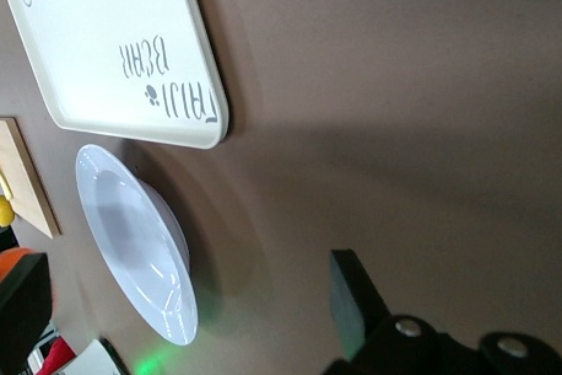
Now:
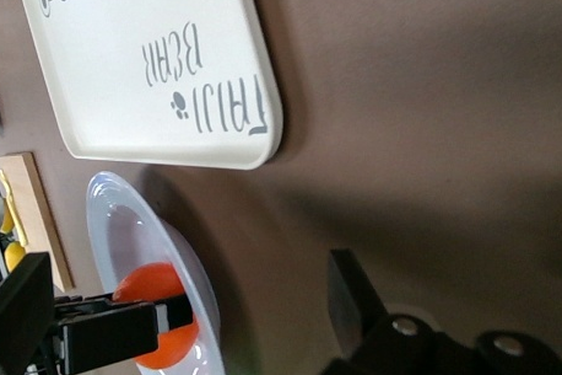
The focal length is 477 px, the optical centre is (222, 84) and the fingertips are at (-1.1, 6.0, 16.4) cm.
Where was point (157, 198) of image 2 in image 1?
[136, 163]
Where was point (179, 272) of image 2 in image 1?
[157, 222]
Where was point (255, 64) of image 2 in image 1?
[207, 76]
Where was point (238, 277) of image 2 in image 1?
[202, 223]
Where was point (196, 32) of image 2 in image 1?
[163, 43]
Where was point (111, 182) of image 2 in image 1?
[97, 153]
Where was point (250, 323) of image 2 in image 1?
[211, 255]
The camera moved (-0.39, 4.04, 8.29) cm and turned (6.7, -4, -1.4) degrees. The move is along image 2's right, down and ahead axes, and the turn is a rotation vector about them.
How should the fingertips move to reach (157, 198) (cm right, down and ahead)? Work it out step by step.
Match in image 1: (136, 163)
Lens distortion: small
Without the rotation = (136, 163) rotated by (-6.7, 4, 1.4) degrees = (166, 219)
Shift in y = 219 - 198 = 21 px
Pixels from centre = 219 - 84 = 135 px
Depth = (focal length * move down - pixels from centre * move ahead) / shift = (477 * 4.04 - 135 * 8.29) / 21 = (1927.08 - 1119.15) / 21 = 807.93 / 21 = 38.5 cm
Right of the camera = (x - centre x) * depth / focal length = (157 - 222) * 38.5 / 477 = -5.2 cm
Down from the camera = (y - centre y) * depth / focal length = (198 - 84) * 38.5 / 477 = 9.2 cm
From the fingertips = (right, down, depth) - fingertips = (-5.2, 9.2, 38.5) - (-1.1, 6.0, 16.4) = (-4.1, 3.2, 22.1) cm
If I closed now, would that point be between the fingertips? no
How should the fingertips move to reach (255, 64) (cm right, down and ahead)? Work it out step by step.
Match in image 1: (207, 76)
Lens distortion: small
Without the rotation = (207, 76) rotated by (-6.7, 4, 1.4) degrees = (240, 132)
Shift in y = 132 - 64 = 68 px
Pixels from centre = 132 - 84 = 48 px
Depth = (focal length * move down - pixels from centre * move ahead) / shift = (477 * 4.04 - 48 * 8.29) / 68 = (1927.08 - 397.92) / 68 = 1529.16 / 68 = 22.5 cm
Right of the camera = (x - centre x) * depth / focal length = (255 - 222) * 22.5 / 477 = 1.6 cm
Down from the camera = (y - centre y) * depth / focal length = (64 - 84) * 22.5 / 477 = -0.9 cm
From the fingertips = (right, down, depth) - fingertips = (1.6, -0.9, 22.5) - (-1.1, 6.0, 16.4) = (2.7, -6.9, 6.1) cm
If I closed now, would that point be between the fingertips? no
